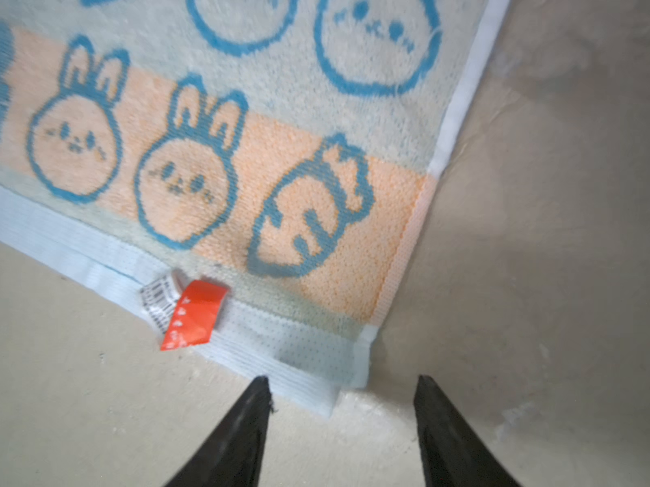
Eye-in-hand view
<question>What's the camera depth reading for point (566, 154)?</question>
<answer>~9.6 cm</answer>
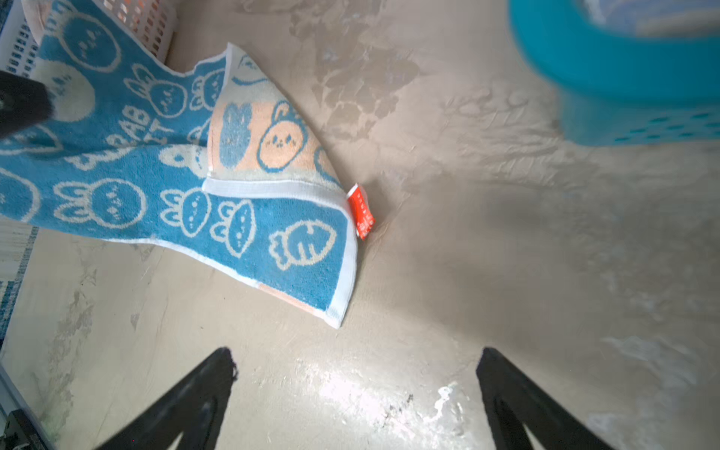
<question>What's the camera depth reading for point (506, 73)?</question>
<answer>~16.5 cm</answer>
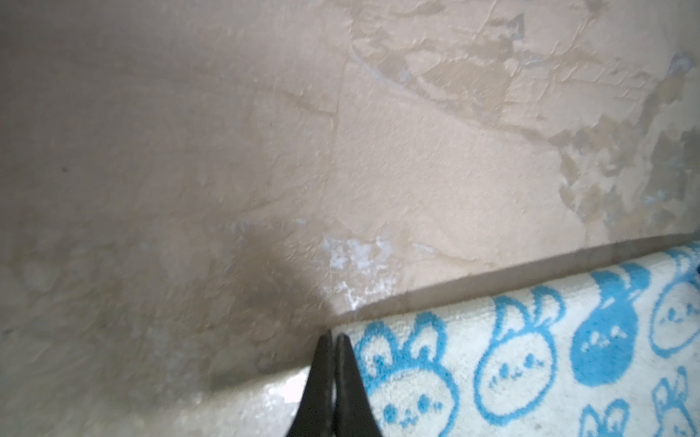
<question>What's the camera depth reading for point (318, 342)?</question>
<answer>~9.6 cm</answer>
